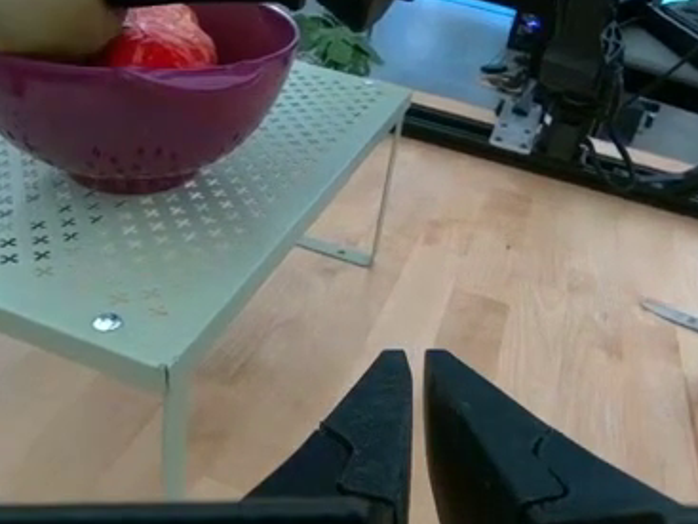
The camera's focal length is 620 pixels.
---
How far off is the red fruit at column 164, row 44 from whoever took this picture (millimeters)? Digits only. 244
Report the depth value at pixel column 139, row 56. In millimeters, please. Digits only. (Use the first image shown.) 238
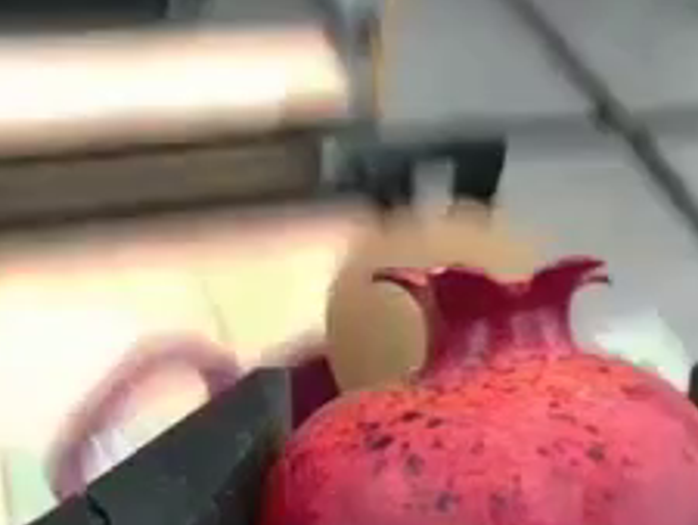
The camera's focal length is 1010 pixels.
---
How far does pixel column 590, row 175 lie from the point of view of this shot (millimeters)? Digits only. 2116
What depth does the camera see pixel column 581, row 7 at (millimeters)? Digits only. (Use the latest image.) 2645
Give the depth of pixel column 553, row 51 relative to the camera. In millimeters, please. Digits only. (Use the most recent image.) 2470
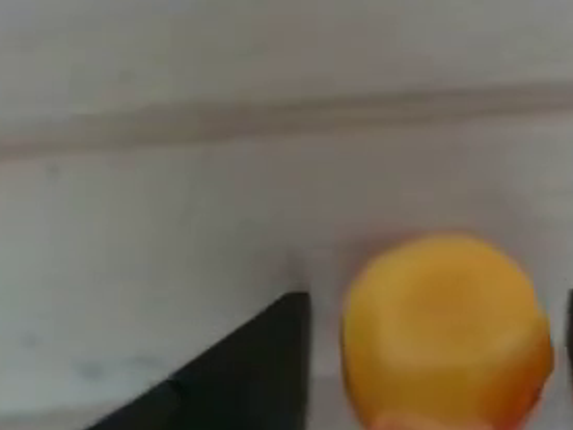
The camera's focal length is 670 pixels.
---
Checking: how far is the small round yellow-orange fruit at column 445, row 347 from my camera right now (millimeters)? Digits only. 85
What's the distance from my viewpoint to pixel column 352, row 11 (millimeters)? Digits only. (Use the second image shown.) 2428
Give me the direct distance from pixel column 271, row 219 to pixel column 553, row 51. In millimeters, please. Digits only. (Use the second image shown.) 1988
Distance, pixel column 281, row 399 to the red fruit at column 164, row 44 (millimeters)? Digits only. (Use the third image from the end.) 230
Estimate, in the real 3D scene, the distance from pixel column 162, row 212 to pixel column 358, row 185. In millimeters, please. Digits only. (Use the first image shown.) 394
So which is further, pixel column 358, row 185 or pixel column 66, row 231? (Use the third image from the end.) pixel column 358, row 185
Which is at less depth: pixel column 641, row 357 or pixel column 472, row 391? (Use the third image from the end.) pixel column 472, row 391
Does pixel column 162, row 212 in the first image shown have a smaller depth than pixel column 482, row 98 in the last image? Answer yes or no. no
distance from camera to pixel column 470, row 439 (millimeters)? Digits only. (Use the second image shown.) 86
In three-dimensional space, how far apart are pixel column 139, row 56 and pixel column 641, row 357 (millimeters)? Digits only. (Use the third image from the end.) 426
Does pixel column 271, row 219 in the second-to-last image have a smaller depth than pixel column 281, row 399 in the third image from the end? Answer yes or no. no
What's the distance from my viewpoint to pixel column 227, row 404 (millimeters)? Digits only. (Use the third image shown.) 70
